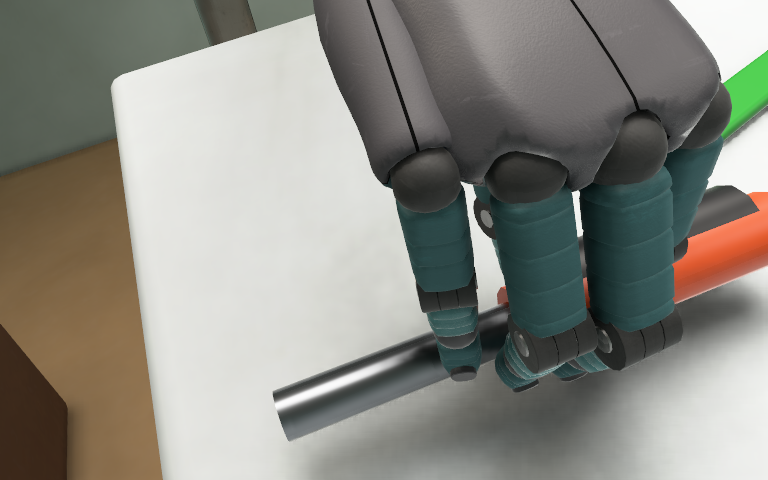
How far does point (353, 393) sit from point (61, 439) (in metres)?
1.202

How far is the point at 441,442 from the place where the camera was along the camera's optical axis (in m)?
0.201

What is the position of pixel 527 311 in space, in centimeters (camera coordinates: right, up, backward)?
(3.1, -1.6, -13.2)

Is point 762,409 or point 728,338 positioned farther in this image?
point 728,338

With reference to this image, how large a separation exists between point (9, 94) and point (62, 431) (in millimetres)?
1424

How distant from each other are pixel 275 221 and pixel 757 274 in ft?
0.725

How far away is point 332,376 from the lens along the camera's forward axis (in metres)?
0.183

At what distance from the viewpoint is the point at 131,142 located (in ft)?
1.407

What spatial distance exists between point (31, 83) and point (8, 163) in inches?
12.58

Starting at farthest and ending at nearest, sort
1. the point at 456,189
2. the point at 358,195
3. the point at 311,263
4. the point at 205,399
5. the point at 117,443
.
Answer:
1. the point at 117,443
2. the point at 358,195
3. the point at 311,263
4. the point at 205,399
5. the point at 456,189

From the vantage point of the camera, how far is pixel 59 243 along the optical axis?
1.782 metres

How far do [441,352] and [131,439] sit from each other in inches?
46.80

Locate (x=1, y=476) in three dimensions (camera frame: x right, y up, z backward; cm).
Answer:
(-57.2, -35.4, -90.3)

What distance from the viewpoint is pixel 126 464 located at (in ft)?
3.723

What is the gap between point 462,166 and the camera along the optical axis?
12.0 cm

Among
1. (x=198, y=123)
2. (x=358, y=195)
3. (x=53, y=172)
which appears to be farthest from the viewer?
(x=53, y=172)

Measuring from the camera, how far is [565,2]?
122mm

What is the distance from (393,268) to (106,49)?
2.206m

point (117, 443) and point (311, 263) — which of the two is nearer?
point (311, 263)

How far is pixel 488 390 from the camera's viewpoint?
21.4 centimetres

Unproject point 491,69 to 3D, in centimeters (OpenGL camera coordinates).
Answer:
(2.1, 3.3, -11.6)

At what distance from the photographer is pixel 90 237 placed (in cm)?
177.8

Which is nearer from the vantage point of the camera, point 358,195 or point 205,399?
point 205,399
